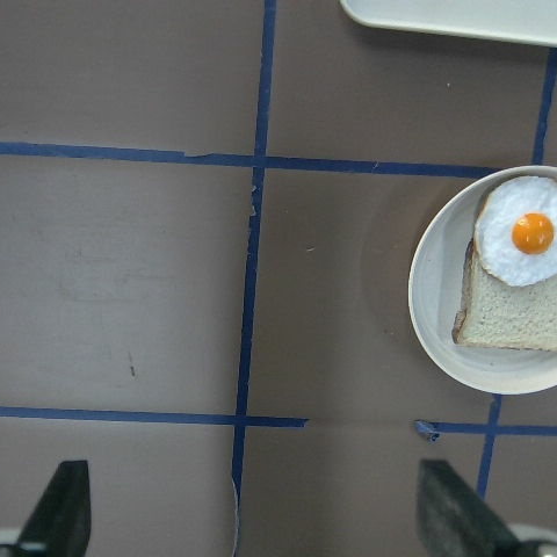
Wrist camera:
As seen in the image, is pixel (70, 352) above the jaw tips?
Yep.
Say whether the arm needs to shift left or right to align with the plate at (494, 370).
Right, that's it.
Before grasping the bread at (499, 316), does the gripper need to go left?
Nope.
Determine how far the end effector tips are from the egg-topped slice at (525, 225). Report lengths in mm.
approx 393 mm
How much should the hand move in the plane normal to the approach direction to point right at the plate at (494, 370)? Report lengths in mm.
Move 253 mm right and 61 mm down.
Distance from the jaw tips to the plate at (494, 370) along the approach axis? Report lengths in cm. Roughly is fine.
Roughly 33 cm.
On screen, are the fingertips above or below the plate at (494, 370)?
The fingertips appear below the plate at (494, 370) in the picture.
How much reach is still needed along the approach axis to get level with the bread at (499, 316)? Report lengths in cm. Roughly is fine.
31 cm more.
